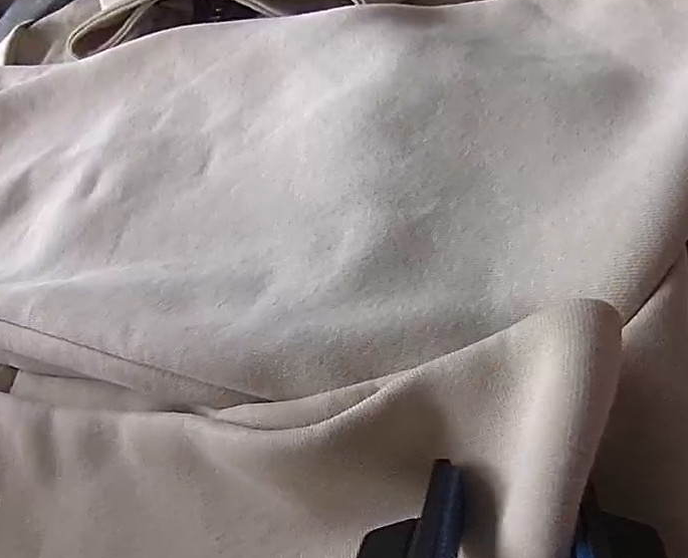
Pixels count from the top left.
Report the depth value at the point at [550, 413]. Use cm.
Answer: roughly 10.4 cm
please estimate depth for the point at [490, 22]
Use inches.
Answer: roughly 7.9 in
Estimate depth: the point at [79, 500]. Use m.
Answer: roughly 0.167 m
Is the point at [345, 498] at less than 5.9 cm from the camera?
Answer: no
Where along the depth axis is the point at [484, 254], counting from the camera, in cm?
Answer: roughly 15.2 cm
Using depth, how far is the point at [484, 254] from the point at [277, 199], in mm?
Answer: roughly 73 mm
